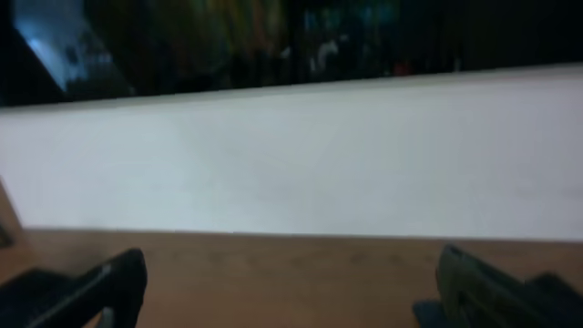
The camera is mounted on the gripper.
Need to know the nearer one: pixel (x=513, y=52) or pixel (x=210, y=35).
Answer: pixel (x=513, y=52)
I want to know how far the white wall at (x=291, y=156) is from the camera.
Answer: 0.690 m
Estimate the camera's range to pixel (x=137, y=14).
Answer: 0.734 m
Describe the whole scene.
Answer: A wide white band, like a low wall or panel, runs across the middle of the blurry view, with a brown surface below it. Above it is a dark area with faint coloured patches, like a window or glossy panel. Dark gripper fingers show at the lower left and lower right.
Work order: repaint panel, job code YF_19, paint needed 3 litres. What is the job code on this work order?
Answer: YF_19
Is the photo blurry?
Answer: Yes, it is blurry.
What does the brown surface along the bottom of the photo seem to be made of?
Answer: It seems to be made of wood.
Report the point-to-point distance between the white wall at (x=291, y=156) and pixel (x=357, y=137).
Answer: 0.155 m
